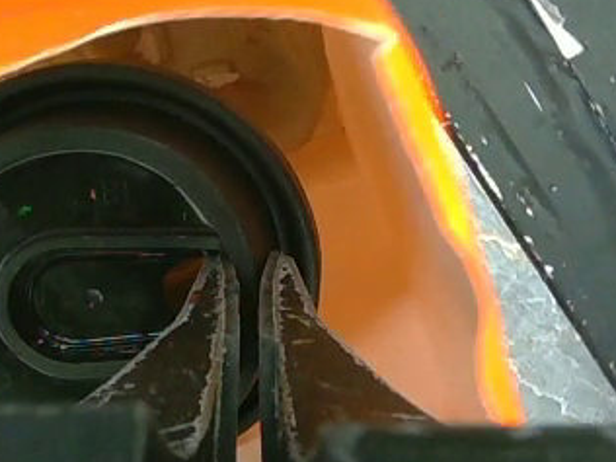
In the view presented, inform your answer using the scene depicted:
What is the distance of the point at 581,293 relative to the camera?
1.284 ft

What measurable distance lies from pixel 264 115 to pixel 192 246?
20.4cm

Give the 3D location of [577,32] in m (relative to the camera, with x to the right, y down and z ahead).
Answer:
(0.123, -0.091, 0.351)

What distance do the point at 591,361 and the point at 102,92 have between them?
32.9 cm

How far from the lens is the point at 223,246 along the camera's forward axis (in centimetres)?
14.5

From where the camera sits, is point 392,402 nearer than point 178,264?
Yes

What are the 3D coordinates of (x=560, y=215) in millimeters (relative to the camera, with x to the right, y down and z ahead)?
(122, -8, 378)

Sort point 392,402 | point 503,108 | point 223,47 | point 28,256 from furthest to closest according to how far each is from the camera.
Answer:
point 503,108
point 223,47
point 28,256
point 392,402

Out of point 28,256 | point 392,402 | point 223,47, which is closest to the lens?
point 392,402

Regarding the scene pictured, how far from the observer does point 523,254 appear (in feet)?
1.260

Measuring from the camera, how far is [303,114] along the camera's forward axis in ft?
1.121

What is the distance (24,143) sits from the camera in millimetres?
137

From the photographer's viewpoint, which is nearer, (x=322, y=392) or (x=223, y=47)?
(x=322, y=392)

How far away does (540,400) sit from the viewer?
40.8 cm

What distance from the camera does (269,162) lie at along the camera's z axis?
0.151 meters

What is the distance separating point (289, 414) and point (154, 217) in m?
0.080

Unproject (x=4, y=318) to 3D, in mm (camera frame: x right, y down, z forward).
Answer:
(-60, 17, 148)

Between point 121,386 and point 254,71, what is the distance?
26.4cm

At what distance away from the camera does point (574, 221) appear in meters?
0.379

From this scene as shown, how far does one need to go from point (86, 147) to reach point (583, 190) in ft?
0.960

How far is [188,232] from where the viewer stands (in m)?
0.147

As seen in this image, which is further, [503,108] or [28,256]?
[503,108]

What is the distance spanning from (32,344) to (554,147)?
11.15 inches
